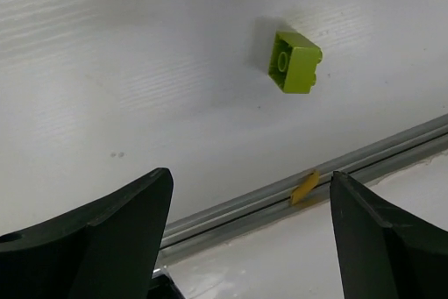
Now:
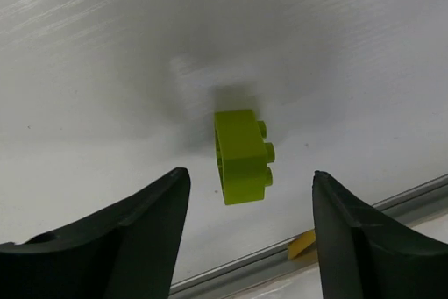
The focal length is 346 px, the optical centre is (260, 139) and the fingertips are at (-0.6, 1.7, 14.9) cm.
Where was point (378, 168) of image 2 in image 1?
[374, 109]
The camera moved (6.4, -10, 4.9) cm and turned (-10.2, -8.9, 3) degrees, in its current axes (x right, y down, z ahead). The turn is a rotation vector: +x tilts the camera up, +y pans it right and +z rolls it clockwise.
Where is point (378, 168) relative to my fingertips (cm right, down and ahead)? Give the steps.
Match in image 1: (374, 109)
Lens distortion: small
Corrected for the turn = (374, 109) rotated by (10.2, 8.9, -3) degrees = (439, 33)
Parallax in y = 33 - 168 = -135 px
Pixels from centre = 33 - 139 = -106 px
Depth = (focal length · move down - pixels from centre · move ahead) / parallax = (346 · (-10) - (-106) · 4.9) / (-135) = (-3460 - (-519.4)) / (-135) = -2940.6 / (-135) = 21.8 cm
Right of the camera = (x - centre x) · depth / focal length = (378 - 260) · 21.8 / 346 = 7.4 cm
Down from the camera = (y - centre y) · depth / focal length = (168 - 139) · 21.8 / 346 = 1.8 cm
From the fingertips = (right, down, depth) - fingertips = (7.4, 1.8, 21.8) - (-0.6, 1.7, 14.9) = (8.0, 0.1, 6.9) cm
Would closing now pinch that exact spot? no
